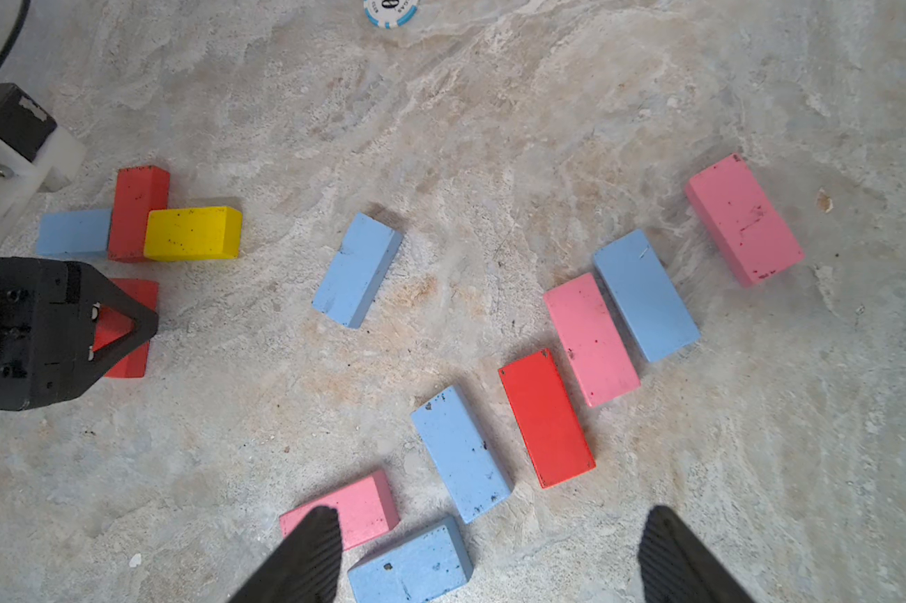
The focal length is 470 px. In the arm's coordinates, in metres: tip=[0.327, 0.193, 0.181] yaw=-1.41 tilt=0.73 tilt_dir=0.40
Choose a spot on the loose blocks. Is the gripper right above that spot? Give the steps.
Loose blocks: at (547, 417)
Going straight down, the gripper lands at: (551, 437)
Offset right in the image: about -0.003 m
Offset up in the image: about 0.010 m
Image right, in the arm's axes = (cos(yaw), sin(yaw)) = (cos(-1.41), sin(-1.41)) = (0.160, -0.987)
Image up, in the arm's axes = (-sin(yaw), cos(yaw)) = (0.987, 0.160)
Move = offset right * image right + offset up * image up = -0.003 * (0.160, -0.987) + 0.010 * (0.987, 0.160) = (0.009, 0.005) m
Goal = tip + move = (0.327, 0.193) + (0.009, 0.005) = (0.336, 0.198) m
Length of the move = sqrt(0.009^2 + 0.005^2) = 0.010 m
Lined up (within 0.02 m)? 0.010 < 0.02, so yes
